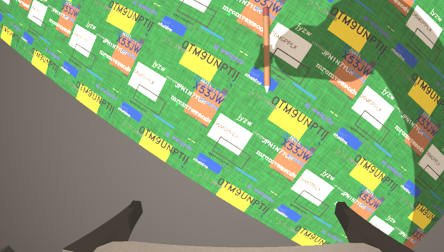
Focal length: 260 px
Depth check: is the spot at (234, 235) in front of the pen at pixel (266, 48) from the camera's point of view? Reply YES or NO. NO
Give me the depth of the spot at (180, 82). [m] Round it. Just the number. 0.40
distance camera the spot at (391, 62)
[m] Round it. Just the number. 0.33
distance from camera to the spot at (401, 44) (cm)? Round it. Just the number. 32
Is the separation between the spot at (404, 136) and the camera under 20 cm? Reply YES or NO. NO
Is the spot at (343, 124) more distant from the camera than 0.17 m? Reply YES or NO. YES
